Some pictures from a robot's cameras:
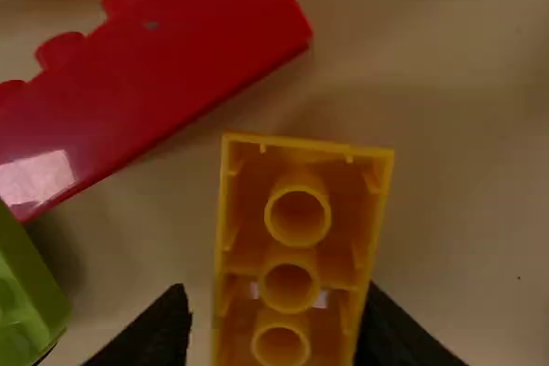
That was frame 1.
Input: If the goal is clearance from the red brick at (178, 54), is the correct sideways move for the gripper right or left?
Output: Right.
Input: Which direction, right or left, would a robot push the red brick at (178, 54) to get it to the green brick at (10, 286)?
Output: Left.
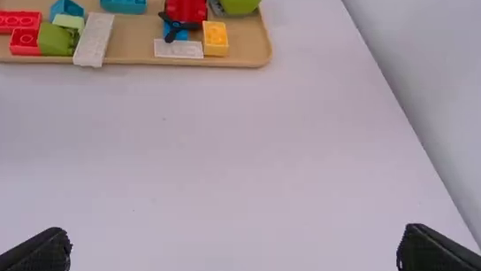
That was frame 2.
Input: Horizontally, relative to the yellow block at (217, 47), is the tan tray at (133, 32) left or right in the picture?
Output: Left.
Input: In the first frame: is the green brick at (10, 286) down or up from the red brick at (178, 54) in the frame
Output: Down.
